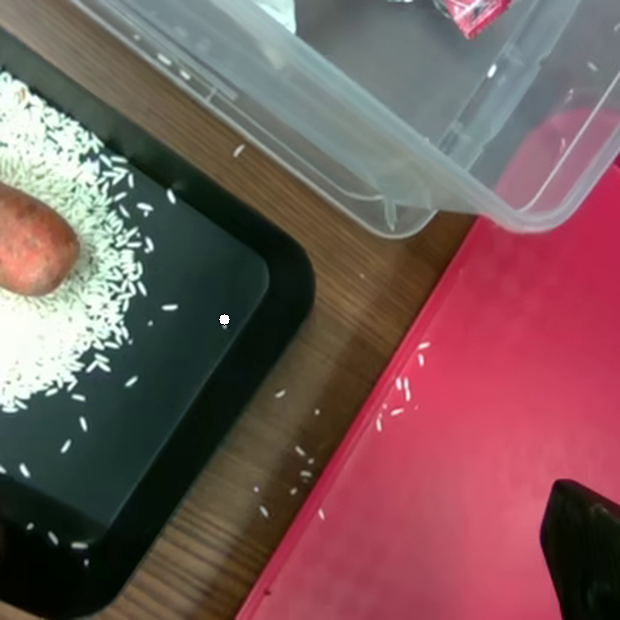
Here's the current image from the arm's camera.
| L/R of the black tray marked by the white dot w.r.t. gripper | left |
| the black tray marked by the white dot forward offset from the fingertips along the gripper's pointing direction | 16 cm |
